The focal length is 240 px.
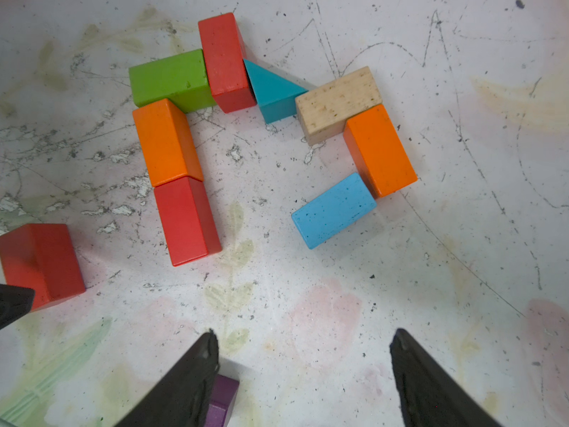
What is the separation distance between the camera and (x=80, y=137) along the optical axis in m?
0.23

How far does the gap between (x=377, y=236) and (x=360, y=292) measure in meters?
0.05

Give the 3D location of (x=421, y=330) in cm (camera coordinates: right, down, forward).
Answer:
(11.1, 8.8, 18.7)

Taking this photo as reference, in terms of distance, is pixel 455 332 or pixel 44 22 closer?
pixel 455 332

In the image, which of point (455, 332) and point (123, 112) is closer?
point (455, 332)

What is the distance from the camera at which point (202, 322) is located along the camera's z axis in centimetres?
20.8

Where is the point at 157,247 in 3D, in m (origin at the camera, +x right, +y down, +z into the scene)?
(-0.110, 0.027, 0.217)

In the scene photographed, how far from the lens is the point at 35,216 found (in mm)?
231

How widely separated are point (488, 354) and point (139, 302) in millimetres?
289

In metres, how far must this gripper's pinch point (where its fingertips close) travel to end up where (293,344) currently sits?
0.11

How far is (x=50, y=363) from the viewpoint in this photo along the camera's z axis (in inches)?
8.68

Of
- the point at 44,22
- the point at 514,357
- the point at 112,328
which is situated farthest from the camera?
the point at 44,22

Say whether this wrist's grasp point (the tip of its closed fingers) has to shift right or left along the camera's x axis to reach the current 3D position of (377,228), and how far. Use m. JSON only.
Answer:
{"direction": "right", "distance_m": 0.071}

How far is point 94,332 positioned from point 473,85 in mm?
380

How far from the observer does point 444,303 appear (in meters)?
0.19

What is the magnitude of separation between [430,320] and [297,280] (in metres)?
0.11

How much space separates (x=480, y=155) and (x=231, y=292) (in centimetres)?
23.5

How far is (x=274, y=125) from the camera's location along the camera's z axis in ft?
0.69

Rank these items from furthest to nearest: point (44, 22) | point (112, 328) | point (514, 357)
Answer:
1. point (44, 22)
2. point (112, 328)
3. point (514, 357)

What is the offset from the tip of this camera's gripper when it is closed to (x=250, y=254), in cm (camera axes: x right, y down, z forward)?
(-3.5, -1.7, 11.1)

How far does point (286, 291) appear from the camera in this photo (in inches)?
7.92

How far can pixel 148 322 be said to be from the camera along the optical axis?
213mm

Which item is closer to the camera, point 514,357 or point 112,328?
point 514,357

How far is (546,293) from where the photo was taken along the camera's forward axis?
6.98 inches

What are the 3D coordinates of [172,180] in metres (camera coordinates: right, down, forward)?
(-0.085, -0.023, 0.189)

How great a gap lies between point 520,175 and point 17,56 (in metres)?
0.46

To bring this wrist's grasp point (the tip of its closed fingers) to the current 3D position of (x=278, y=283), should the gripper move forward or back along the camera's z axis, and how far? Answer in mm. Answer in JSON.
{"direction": "forward", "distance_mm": 107}
